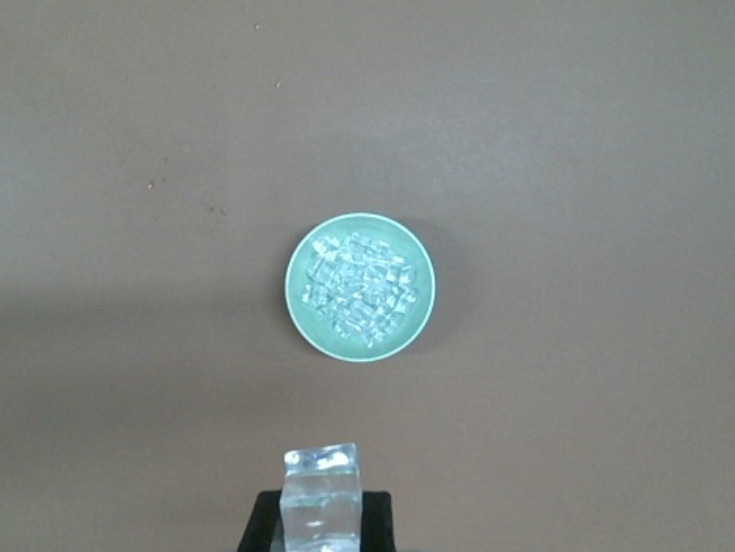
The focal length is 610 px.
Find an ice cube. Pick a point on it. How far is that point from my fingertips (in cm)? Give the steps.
Where the fingertips would meet: at (323, 524), depth: about 16.4 cm
Ice cube: at (321, 487), depth: about 15.1 cm
Forward = object depth - fingertip depth = 15.1 - 16.4 = -1.3 cm
Right of the fingertips: about 0.0 cm
Down from the fingertips: about -1.4 cm
Distance = sqrt(forward^2 + right^2 + down^2) = sqrt((-1.3)^2 + 0.0^2 + (-1.4)^2) = 1.9 cm
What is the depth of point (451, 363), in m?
0.608
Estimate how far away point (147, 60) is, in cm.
56.1
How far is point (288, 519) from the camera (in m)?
0.145
